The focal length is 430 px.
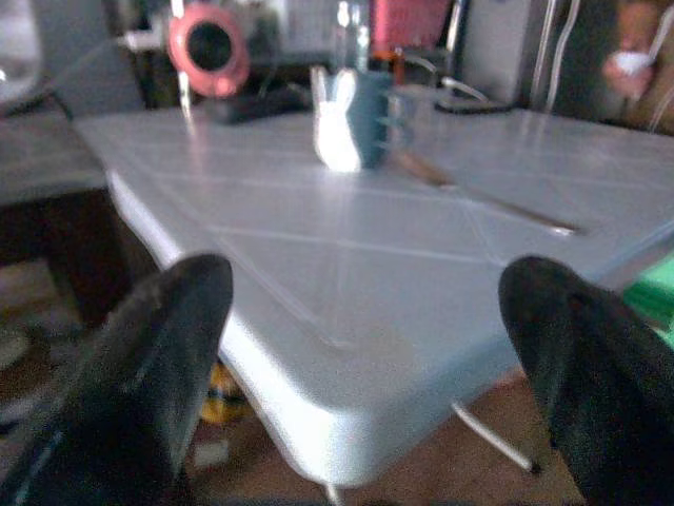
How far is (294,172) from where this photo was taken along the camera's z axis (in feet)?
1.35

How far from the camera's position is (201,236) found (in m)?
0.29

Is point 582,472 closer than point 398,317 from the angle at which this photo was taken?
Yes

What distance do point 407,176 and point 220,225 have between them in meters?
0.19

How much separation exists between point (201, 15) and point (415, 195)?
497 mm

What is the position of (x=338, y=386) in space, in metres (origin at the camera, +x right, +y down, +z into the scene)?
(-0.001, 0.056, 0.180)

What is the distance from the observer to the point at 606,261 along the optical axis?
11.13 inches

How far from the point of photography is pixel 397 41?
2.907 feet

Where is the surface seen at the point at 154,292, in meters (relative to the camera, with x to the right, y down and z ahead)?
(-0.032, 0.007, 0.074)

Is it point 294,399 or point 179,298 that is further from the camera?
point 294,399

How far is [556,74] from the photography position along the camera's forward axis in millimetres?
846

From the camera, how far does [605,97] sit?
812 millimetres

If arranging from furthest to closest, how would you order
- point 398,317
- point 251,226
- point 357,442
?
1. point 251,226
2. point 398,317
3. point 357,442

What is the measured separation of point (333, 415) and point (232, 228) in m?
0.17

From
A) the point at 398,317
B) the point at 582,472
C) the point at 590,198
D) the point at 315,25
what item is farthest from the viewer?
the point at 315,25

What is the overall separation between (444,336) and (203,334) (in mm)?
149

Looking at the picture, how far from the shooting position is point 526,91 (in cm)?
88.0

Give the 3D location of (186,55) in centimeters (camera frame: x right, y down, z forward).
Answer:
(-23.6, -30.2, 65.5)

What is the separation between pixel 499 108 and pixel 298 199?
55.8cm

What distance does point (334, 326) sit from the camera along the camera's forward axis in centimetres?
21.0

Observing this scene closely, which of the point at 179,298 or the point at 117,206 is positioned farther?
the point at 117,206

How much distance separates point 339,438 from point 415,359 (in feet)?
0.16

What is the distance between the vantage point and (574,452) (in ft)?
0.24
